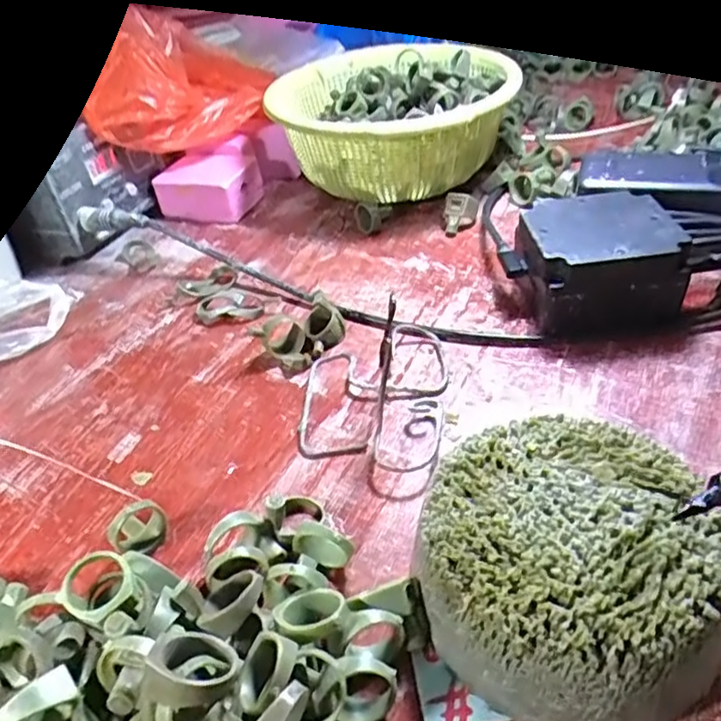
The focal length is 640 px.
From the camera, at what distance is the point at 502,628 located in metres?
0.20

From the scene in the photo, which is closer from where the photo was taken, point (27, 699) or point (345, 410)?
point (27, 699)

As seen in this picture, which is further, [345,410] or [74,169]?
[74,169]

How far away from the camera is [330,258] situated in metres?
0.46

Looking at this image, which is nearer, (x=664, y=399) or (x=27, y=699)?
(x=27, y=699)

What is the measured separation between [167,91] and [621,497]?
0.42 meters

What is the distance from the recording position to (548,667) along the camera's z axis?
0.19 m

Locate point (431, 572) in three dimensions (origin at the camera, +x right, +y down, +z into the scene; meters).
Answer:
(0.024, 0.073, 0.221)

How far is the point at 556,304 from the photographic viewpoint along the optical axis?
0.35 m

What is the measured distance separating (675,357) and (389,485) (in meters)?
0.17

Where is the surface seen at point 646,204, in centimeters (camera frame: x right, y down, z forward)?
(16.6, -9.0, 37.1)

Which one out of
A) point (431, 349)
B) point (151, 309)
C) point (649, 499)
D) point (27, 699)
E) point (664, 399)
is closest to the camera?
point (27, 699)

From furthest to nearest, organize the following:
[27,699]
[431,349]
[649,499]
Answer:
[431,349]
[649,499]
[27,699]

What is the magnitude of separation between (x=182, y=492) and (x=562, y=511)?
175 mm

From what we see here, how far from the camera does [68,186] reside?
457 mm

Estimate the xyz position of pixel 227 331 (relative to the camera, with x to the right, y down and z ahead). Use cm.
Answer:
(-8.4, -1.8, 40.3)

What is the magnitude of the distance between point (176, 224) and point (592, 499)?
40.8 cm

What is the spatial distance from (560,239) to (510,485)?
6.67 inches

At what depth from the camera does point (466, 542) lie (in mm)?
215

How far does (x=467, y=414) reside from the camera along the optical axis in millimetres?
327

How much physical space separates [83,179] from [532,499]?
40.1 centimetres

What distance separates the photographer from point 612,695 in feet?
0.63

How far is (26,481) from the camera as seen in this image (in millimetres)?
321
